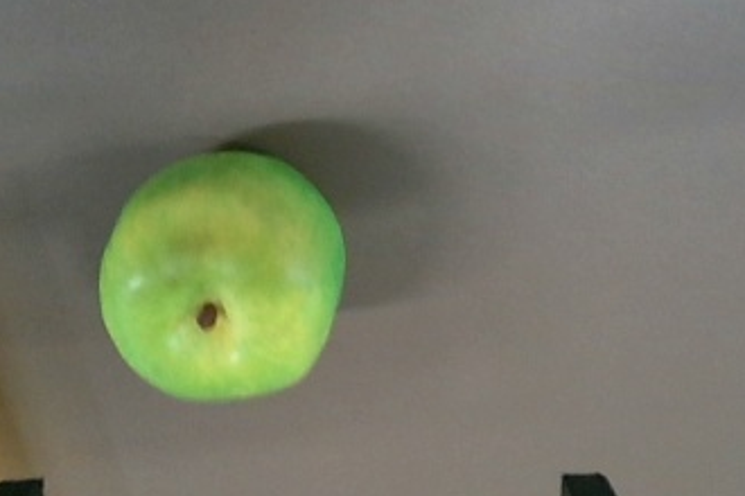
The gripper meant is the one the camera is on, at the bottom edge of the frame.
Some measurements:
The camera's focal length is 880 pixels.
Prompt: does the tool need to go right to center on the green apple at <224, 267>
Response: No

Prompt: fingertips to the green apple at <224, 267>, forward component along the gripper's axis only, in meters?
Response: 0.102

